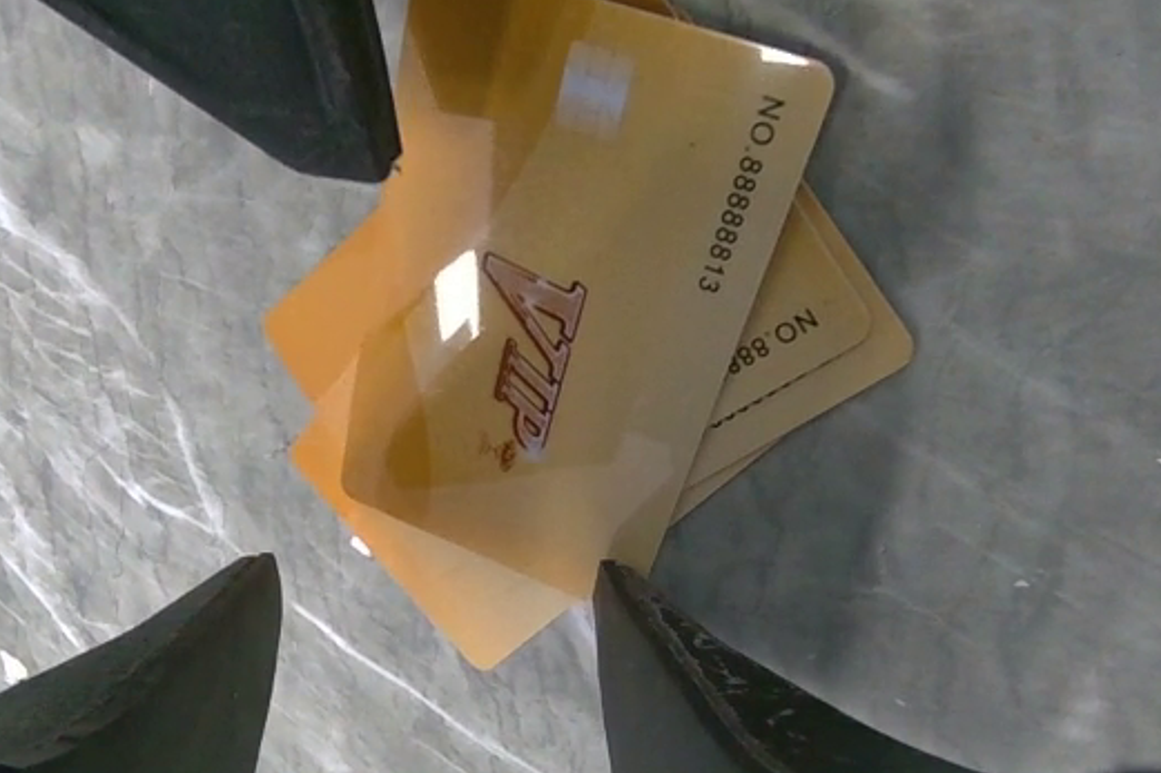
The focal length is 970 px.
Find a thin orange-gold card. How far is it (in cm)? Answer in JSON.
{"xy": [587, 235], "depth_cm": 13.0}
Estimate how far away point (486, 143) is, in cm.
13.2
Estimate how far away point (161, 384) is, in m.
0.190
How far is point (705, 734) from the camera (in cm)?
8.3
